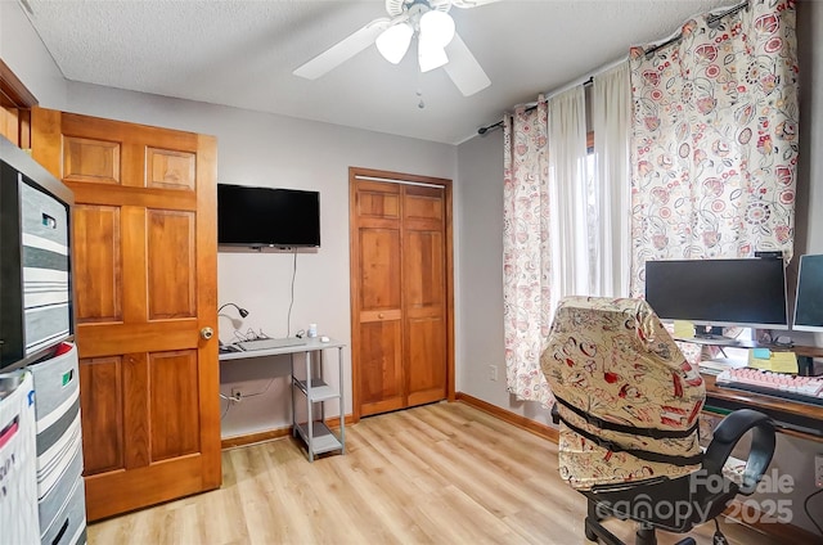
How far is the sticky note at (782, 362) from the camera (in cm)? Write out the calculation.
Edges: (770, 362), (797, 362)
True size: about 11.7 cm
Apparent size = 797 - 770 = 27 px
Focal length: about 370 px
Depth = focal length * true size / apparent size = 370 * 11.7 / 27 = 160.3 cm
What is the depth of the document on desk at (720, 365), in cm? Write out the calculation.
Edges: (700, 369), (747, 361)
True size: about 23.4 cm
Apparent size = sqrt((747 - 700)^2 + (369 - 361)^2) = 48 px
Depth = focal length * true size / apparent size = 370 * 23.4 / 48 = 180.4 cm
